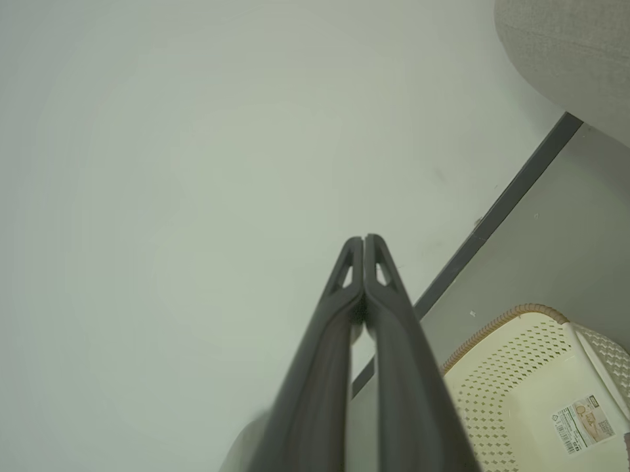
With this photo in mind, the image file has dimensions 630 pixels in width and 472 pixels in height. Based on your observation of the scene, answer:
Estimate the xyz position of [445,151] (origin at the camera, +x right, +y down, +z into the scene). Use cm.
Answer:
(24.2, -15.7, 58.0)

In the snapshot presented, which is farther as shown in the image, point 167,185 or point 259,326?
point 259,326

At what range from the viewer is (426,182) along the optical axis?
0.625m

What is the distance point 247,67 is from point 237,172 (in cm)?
18.3

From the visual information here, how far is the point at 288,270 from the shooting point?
2.564 ft

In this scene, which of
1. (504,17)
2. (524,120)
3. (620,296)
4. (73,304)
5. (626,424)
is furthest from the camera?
(73,304)

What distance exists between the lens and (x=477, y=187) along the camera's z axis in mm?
634

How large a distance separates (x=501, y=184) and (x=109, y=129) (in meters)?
0.703

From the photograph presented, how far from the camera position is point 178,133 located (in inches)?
22.13

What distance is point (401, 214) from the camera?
0.677 m

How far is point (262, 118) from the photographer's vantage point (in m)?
0.544

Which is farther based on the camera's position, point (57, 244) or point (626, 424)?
point (57, 244)

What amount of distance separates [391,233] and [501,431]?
1.334ft

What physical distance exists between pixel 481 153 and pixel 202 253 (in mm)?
596

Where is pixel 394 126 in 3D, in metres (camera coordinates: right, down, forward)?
(0.138, -0.189, 0.549)

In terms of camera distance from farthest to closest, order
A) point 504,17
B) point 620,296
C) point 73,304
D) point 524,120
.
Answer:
point 73,304 > point 524,120 > point 620,296 > point 504,17

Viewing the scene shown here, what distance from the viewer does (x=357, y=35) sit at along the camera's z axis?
460 mm

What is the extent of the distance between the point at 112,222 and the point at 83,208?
0.159ft

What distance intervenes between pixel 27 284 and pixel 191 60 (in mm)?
518

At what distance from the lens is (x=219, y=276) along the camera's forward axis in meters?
0.747

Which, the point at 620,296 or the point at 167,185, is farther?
the point at 167,185

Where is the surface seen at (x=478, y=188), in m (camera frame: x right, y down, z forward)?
(0.335, -0.097, 0.636)

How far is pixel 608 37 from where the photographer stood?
17.9cm
